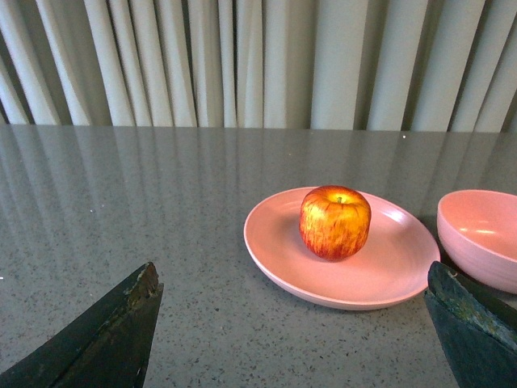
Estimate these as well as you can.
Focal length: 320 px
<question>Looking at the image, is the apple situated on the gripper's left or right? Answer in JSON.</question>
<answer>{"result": "right"}</answer>
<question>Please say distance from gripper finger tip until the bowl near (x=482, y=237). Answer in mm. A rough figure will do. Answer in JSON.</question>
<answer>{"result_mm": 356}</answer>
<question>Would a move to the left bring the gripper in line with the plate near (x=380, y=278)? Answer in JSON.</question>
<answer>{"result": false}</answer>
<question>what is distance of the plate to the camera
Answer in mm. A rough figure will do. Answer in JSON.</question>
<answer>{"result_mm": 309}</answer>
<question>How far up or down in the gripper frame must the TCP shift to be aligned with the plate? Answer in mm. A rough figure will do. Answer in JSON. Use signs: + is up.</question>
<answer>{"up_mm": -151}</answer>
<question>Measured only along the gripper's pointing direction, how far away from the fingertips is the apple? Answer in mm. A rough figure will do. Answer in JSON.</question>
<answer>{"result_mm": 167}</answer>
